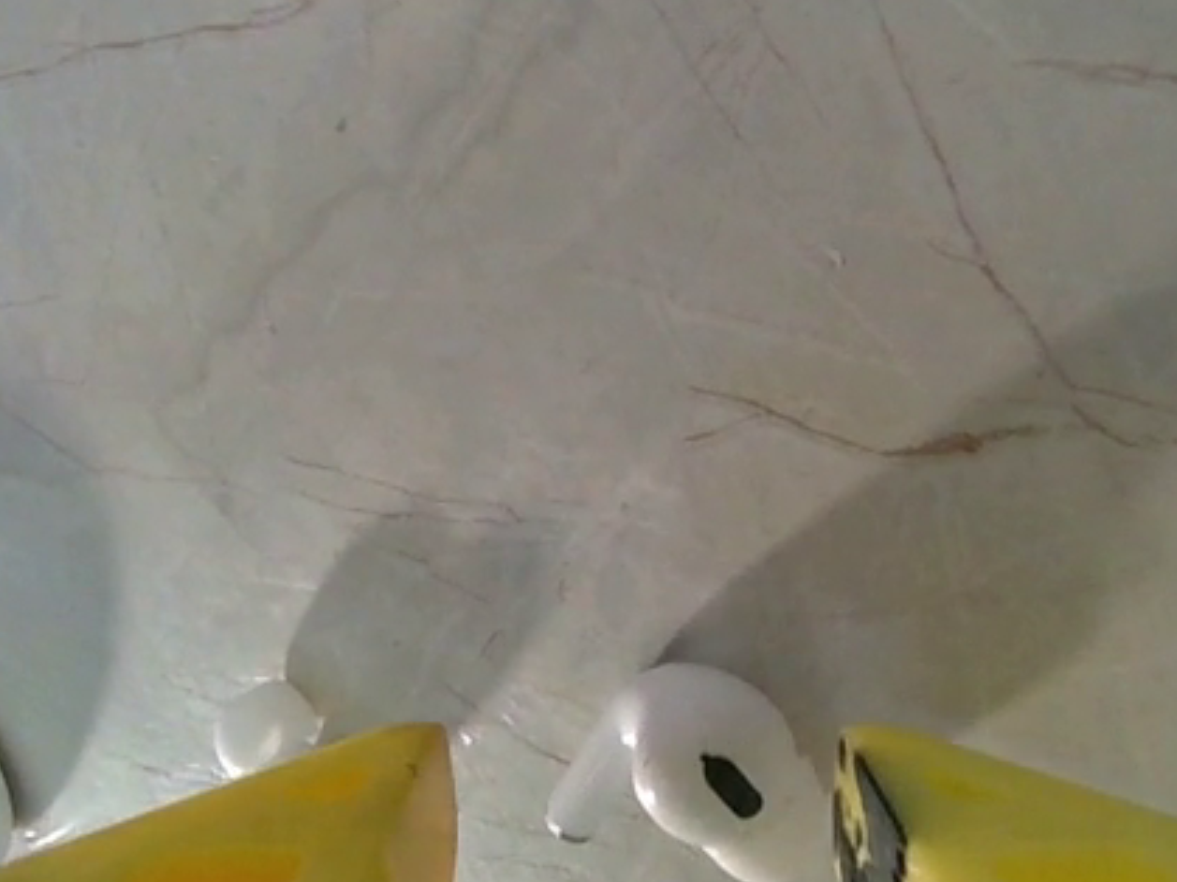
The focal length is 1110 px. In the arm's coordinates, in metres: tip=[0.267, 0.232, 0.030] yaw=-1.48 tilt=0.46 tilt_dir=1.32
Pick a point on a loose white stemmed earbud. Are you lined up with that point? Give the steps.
Loose white stemmed earbud: at (709, 768)
Going straight down, the gripper lands at: (715, 678)
Offset right in the image ≈ 0.000 m
Offset up in the image ≈ -0.007 m
Image right, in the arm's axes = (cos(yaw), sin(yaw)) = (cos(-1.48), sin(-1.48)) = (0.091, -0.996)
Image up, in the arm's axes = (-sin(yaw), cos(yaw)) = (0.996, 0.091)
Move = offset right × image right + offset up × image up = 0.000 × (0.091, -0.996) + (-0.007) × (0.996, 0.091) = (-0.007, -0.001) m
Target = tip + move = (0.267, 0.232) + (-0.007, -0.001) = (0.260, 0.231) m
Length of the move = √((-0.007)² + (-0.001)²) = 0.007 m
Lined up (within 0.02 m)? 0.007 < 0.02, so yes
